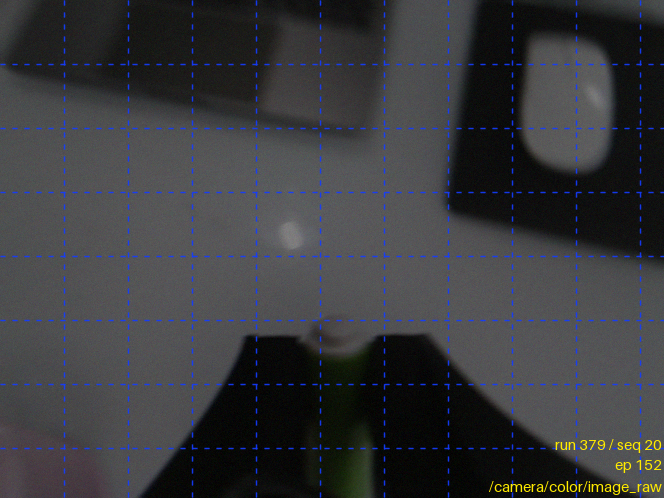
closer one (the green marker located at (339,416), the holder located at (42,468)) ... The green marker.
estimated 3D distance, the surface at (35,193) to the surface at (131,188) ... 7.2 cm.
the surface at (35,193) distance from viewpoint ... 38.8 cm.
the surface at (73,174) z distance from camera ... 39.5 cm.
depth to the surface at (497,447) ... 7.7 cm.
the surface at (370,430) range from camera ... 9.4 cm.
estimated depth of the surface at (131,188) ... 38.7 cm.
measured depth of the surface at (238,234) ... 36.5 cm.
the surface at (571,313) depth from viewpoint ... 32.9 cm.
